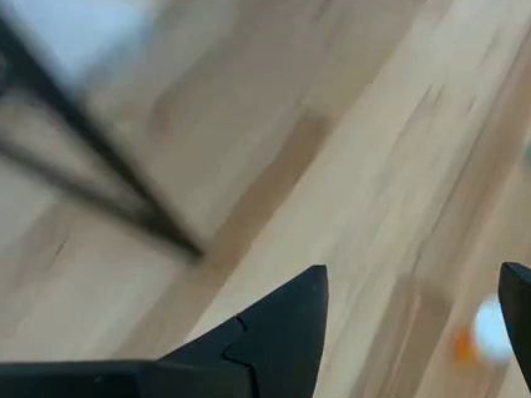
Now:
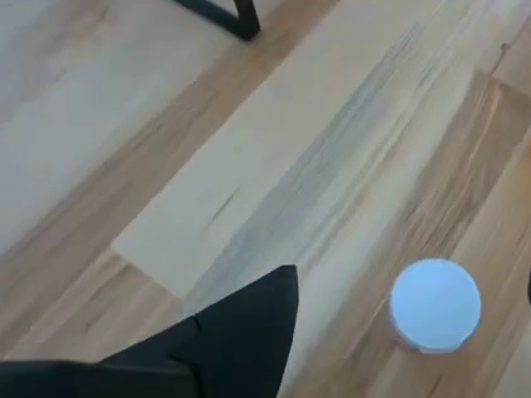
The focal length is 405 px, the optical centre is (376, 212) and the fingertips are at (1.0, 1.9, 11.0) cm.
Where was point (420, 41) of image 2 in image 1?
[348, 249]
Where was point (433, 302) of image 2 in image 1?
out of view
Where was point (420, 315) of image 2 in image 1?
out of view
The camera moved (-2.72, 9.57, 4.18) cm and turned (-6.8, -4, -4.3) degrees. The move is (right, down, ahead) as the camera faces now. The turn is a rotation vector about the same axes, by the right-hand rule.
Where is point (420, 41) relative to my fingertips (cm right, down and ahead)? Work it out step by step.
Match in image 1: (348, 249)
Lens distortion: small
Without the rotation = (348, 249) rotated by (6.8, 4, 4.3) degrees = (375, 200)
Parallax in y = 200 − 41 = 159 px
Pixels from centre = 200 − 212 = -12 px
Depth = (focal length × move down − pixels from centre × move ahead) ÷ parallax = (405 × 9.57 − (-12) × 4.18) ÷ 159 = (3875.85 − (-50.16)) ÷ 159 = 3926.01 ÷ 159 = 24.7 cm
Right of the camera = (x − centre x) × depth ÷ focal length = (420 − 376) × 24.7 ÷ 405 = 2.7 cm
Down from the camera = (y − centre y) × depth ÷ focal length = (41 − 212) × 24.7 ÷ 405 = -10.4 cm
Offset = (right, down, depth) − fingertips = (2.7, -10.4, 24.7) − (1.0, 1.9, 11.0) = (1.7, -12.3, 13.7) cm
Is that point where the fingertips would close? no
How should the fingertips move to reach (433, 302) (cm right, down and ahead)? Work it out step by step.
Match in image 1: out of view, so can't triangulate
Estimated depth ≈ 13.7 cm
Right of the camera = (x − centre x) × depth ÷ focal length = (433 − 376) × 13.7 ÷ 405 = 1.9 cm
Down from the camera = (y − centre y) × depth ÷ focal length = (302 − 212) × 13.7 ÷ 405 = 3.0 cm
Offset = (right, down, depth) − fingertips = (1.9, 3.0, 13.7) − (1.0, 1.9, 11.0) = (0.9, 1.1, 2.7) cm
Is that point where the fingertips would close? no
